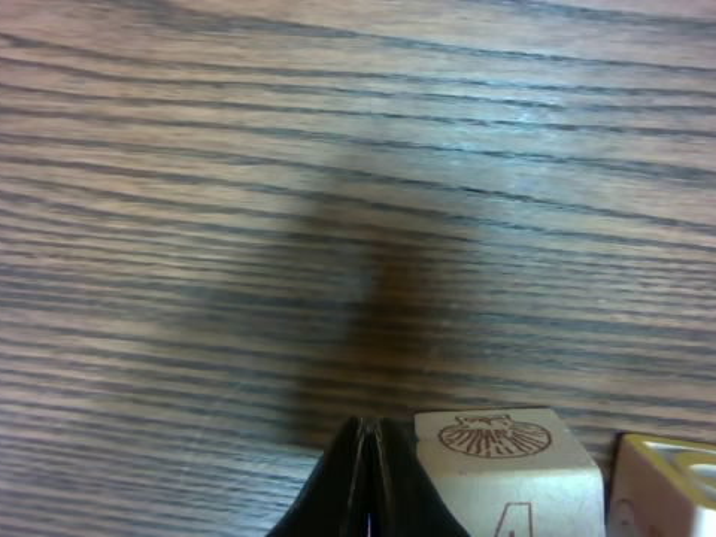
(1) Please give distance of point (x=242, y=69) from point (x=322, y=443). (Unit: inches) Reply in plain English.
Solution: A string stretched from point (x=242, y=69) to point (x=322, y=443) would measure 3.4 inches.
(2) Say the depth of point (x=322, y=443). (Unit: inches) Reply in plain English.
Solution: The estimated depth of point (x=322, y=443) from the camera is 4.4 inches.
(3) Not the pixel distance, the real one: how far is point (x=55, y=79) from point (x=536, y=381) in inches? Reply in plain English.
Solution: distance from point (x=55, y=79) to point (x=536, y=381) is roughly 5.1 inches
